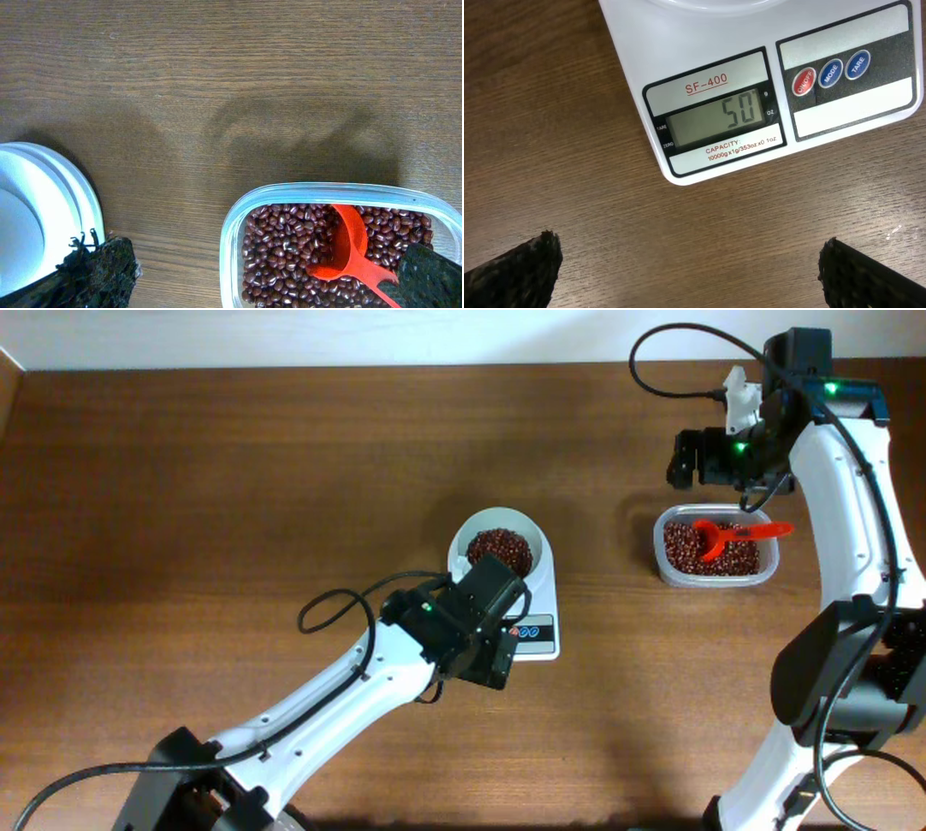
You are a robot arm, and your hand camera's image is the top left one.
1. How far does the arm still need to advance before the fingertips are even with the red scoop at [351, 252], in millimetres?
69 millimetres
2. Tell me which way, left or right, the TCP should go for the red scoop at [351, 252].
Right
